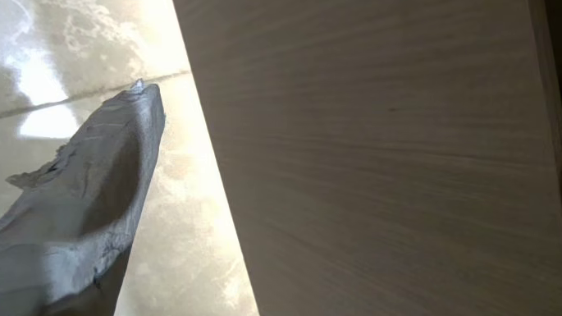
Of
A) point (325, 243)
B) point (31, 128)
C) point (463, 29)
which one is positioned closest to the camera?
point (463, 29)

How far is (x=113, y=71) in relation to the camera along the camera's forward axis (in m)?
0.51

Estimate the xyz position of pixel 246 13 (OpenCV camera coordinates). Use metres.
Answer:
(-0.013, -0.056, 0.205)

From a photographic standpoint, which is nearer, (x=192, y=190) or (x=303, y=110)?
(x=303, y=110)

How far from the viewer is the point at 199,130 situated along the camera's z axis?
554 mm

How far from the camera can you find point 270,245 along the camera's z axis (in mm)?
274

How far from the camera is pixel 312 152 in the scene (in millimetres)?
193

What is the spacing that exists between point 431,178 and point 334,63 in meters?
0.05

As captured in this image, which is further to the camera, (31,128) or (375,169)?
(31,128)

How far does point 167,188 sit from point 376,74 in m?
0.43

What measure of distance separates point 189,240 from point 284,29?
16.13 inches

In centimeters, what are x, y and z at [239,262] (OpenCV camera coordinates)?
(-4.4, 11.2, 58.2)

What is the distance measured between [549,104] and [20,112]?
0.48 m

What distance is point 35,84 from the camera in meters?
0.49

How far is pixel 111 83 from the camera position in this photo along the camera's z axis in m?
0.52

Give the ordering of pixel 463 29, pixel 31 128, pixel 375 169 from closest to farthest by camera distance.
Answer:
pixel 463 29
pixel 375 169
pixel 31 128

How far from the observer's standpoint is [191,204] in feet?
1.82

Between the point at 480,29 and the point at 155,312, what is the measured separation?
0.51 m

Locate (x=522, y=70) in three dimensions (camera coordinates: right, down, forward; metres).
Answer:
(0.047, -0.017, 0.100)

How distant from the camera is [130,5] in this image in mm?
515

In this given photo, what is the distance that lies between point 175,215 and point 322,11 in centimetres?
42.4

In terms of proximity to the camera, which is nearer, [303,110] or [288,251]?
[303,110]

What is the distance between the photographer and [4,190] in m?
0.49
